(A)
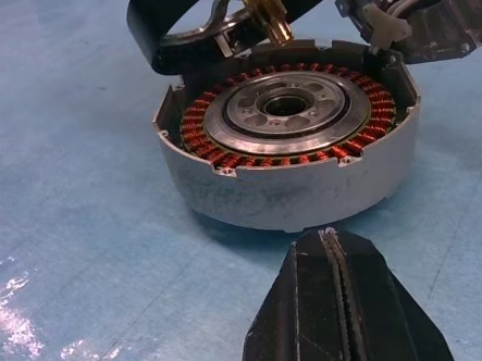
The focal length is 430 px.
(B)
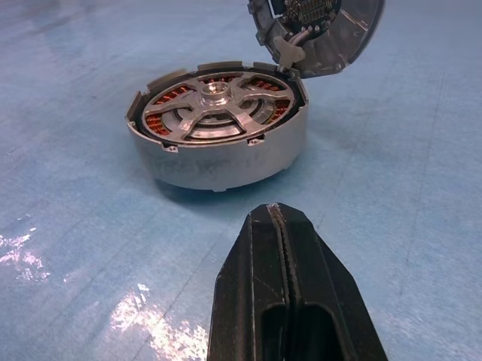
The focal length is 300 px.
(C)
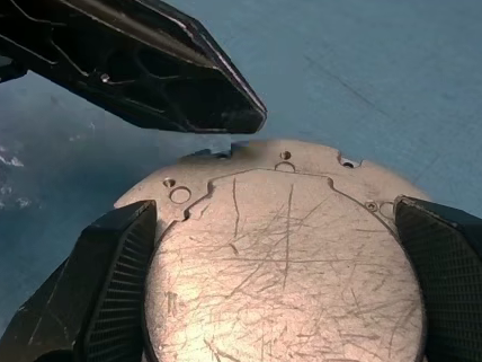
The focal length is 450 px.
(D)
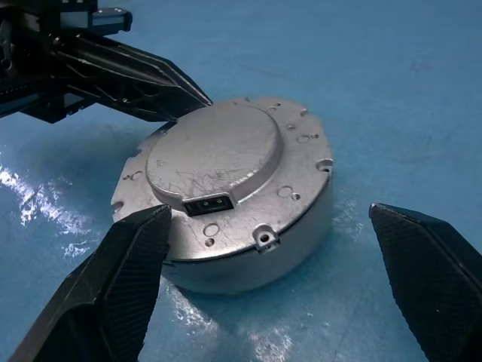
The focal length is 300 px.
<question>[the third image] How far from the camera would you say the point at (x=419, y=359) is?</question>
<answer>~0.081 meters</answer>
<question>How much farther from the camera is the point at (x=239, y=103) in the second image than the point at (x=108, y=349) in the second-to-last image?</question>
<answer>0.094 meters</answer>
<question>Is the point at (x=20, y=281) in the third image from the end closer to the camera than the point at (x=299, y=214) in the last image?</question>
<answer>no</answer>
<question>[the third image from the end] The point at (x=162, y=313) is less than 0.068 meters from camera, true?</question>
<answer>no</answer>
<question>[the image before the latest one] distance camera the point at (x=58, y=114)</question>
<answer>~0.194 meters</answer>
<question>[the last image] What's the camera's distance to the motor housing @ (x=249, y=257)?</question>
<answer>~0.100 meters</answer>
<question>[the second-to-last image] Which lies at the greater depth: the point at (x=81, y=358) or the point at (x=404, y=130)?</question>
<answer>the point at (x=404, y=130)</answer>
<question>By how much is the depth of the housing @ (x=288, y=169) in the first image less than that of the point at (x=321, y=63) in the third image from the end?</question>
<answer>0.032 meters</answer>
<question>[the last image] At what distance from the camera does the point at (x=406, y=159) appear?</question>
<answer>~0.156 meters</answer>
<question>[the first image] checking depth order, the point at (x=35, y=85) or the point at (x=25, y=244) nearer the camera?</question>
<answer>the point at (x=25, y=244)</answer>
